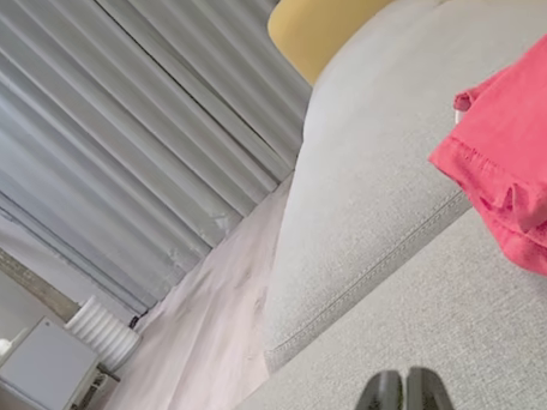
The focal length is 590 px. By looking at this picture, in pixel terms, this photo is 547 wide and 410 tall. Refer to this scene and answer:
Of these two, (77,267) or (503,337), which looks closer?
(503,337)

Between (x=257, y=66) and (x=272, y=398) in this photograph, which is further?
(x=257, y=66)

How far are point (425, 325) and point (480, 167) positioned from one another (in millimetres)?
88

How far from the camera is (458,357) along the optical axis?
25.6cm

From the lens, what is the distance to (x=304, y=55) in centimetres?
288.6

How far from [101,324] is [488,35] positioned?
10.006 ft

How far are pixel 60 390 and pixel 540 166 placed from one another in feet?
9.700

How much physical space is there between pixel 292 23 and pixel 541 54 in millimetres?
2646

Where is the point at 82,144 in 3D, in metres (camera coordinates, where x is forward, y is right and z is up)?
(3.974, -1.107, 0.326)

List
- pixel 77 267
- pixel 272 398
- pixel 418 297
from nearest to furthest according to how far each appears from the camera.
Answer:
pixel 418 297 < pixel 272 398 < pixel 77 267

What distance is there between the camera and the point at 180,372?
2344 millimetres

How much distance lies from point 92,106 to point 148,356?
5.214 ft

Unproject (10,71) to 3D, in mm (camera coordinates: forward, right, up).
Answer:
(3886, -1435, 705)

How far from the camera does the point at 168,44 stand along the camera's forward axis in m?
3.754

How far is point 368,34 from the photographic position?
2199 millimetres

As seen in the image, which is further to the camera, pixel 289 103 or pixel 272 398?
pixel 289 103

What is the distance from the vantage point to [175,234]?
408.3 cm

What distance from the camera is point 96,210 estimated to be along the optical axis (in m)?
4.085

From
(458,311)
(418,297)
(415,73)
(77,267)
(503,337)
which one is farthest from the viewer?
(77,267)

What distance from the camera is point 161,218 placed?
13.334 feet

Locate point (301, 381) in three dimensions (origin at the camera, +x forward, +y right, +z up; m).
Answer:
(0.391, 0.017, -0.118)

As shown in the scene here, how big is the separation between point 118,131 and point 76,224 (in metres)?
0.679

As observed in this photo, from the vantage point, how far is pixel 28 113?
3951mm
